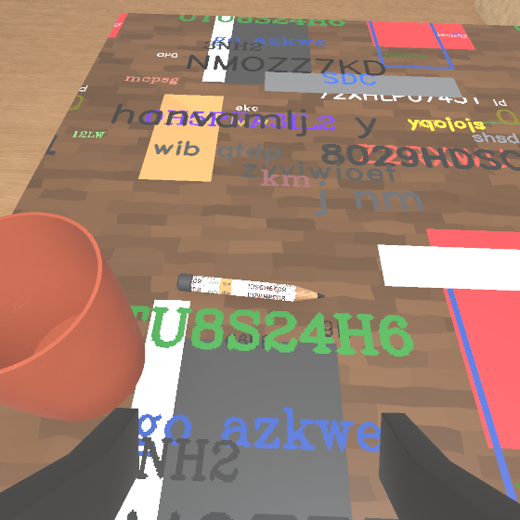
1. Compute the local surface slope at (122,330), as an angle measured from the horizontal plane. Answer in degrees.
89°
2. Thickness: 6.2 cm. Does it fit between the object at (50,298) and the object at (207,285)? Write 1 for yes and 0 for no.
0
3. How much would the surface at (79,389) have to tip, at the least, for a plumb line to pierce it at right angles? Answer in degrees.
88°
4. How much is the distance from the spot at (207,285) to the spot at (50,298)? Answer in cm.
8.2 cm
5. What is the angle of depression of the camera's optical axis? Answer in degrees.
56°
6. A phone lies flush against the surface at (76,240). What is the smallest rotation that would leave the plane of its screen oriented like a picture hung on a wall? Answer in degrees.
0°
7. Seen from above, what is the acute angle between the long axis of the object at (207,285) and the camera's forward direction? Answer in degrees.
85°
